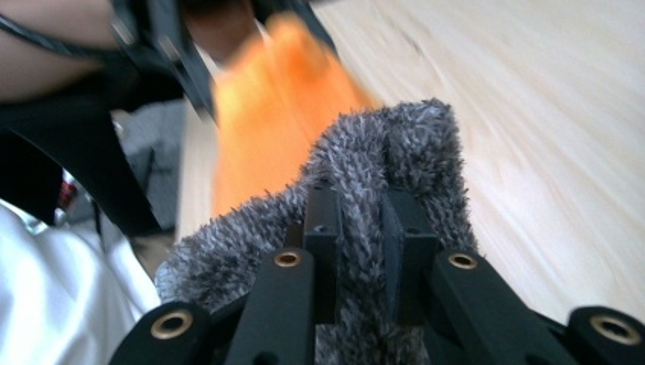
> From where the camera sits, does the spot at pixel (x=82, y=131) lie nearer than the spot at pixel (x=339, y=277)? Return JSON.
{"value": false}
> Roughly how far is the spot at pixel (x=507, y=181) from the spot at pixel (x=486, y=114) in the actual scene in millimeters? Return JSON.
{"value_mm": 72}
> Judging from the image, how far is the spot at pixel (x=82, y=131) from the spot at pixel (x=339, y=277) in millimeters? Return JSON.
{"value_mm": 424}
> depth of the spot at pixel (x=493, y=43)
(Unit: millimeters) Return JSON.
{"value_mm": 334}
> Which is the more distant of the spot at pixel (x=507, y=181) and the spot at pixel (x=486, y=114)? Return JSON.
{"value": "spot at pixel (x=486, y=114)"}
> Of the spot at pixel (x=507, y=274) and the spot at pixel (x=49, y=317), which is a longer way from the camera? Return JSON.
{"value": "spot at pixel (x=49, y=317)"}
